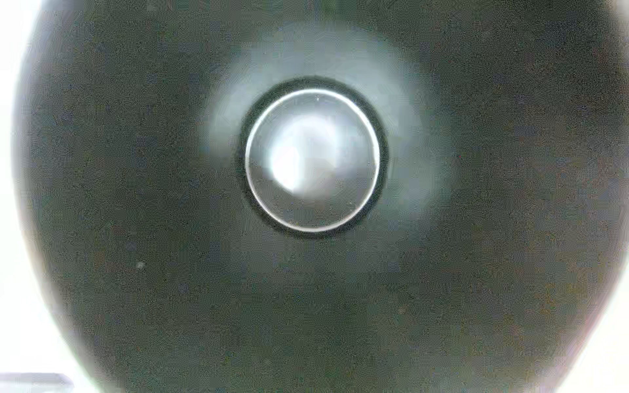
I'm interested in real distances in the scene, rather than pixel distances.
Query: How far off is the spot at pixel 308,374 from the spot at pixel 542,48? Roughly is fine.
Result: 124 mm
Query: Quick sanity check: the spot at pixel 542,48 more than 110 mm out from the camera?
Result: Nope
Query: The spot at pixel 48,77 is how far from the camera? Roughly is fine.
Result: 44 mm
Query: What is the Euclidean distance between the spot at pixel 56,311 and the spot at pixel 295,306? Roughly is fine.
Result: 68 mm
Query: Compute the depth of the spot at pixel 295,306 in camera coordinates. Roughly is fine.
Result: 89 mm
